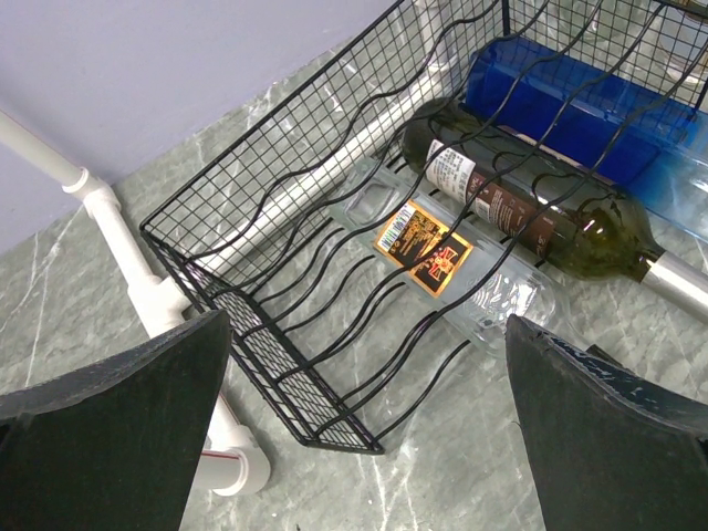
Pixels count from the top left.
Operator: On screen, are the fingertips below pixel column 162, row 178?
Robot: Yes.
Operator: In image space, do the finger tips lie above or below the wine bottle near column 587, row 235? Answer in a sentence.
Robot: In the image, the finger tips are below the wine bottle near column 587, row 235.
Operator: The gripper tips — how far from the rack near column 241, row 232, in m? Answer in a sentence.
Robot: The rack is located 0.306 metres from the end effector's fingertips.
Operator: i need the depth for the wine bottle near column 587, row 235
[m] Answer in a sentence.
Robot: Relative to the camera, the wine bottle near column 587, row 235 sits at a depth of 0.329 metres.
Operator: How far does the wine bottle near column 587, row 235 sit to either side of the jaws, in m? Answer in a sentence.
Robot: The TCP must translate sideways to align with the wine bottle near column 587, row 235, by 0.144 metres right.
